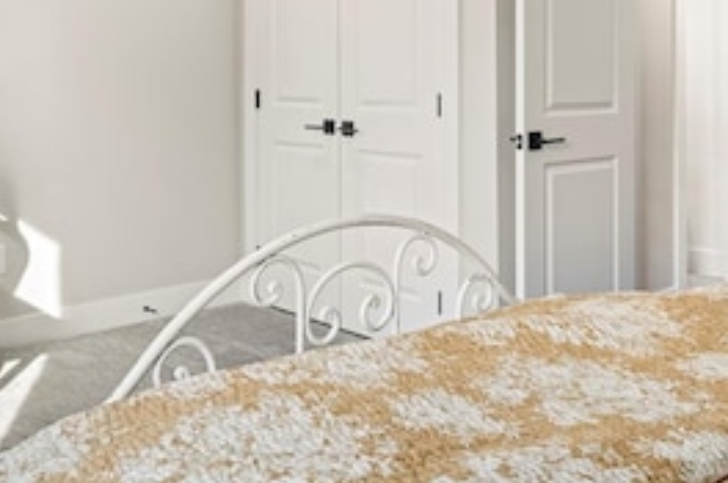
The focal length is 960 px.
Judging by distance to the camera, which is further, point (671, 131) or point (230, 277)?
point (671, 131)

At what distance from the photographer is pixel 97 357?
13.1 ft

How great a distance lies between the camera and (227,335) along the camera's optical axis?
4.29 meters

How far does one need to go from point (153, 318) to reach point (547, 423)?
3.69 m

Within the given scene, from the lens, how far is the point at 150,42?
4.51m

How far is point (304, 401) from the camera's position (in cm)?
124

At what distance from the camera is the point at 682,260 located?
443 cm

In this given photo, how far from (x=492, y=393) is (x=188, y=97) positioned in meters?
3.67

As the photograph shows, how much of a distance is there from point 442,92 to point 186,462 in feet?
9.96

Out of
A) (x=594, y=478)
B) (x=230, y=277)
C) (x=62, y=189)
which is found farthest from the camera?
(x=62, y=189)

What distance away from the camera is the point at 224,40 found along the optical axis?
4813mm

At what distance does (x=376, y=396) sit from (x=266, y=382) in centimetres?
15

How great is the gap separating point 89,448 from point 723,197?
4682 millimetres

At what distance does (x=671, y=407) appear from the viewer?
122cm

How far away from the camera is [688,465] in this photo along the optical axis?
105cm

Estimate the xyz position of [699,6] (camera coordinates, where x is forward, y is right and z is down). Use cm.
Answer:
(514, 180, -127)

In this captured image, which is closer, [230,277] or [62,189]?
[230,277]

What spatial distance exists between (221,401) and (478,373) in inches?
14.7

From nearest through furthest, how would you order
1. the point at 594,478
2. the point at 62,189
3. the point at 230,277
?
the point at 594,478 < the point at 230,277 < the point at 62,189

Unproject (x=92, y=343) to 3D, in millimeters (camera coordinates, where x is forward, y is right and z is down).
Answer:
(4206, -1199, 444)

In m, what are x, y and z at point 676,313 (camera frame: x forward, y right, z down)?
(1.69, 0.54, 0.12)

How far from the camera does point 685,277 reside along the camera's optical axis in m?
4.57
